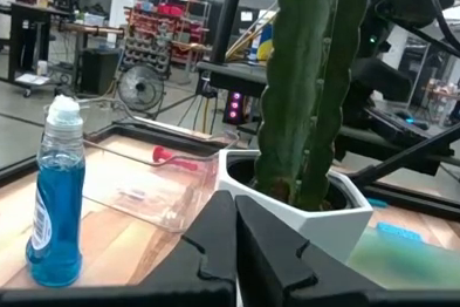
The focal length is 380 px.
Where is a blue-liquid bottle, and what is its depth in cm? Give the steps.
Location: (57, 202)
Endpoints: (36, 190), (82, 192)
Span in pixels = √((82 − 36)² + (192 − 190)²) = 46 px
True span ≈ 3.7 cm
Depth = focal length × true span ÷ span in pixels = 380 × 3.7 ÷ 46 = 30.6 cm
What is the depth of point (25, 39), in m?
3.413
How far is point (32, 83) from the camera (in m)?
3.425
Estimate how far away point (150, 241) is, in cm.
42.1
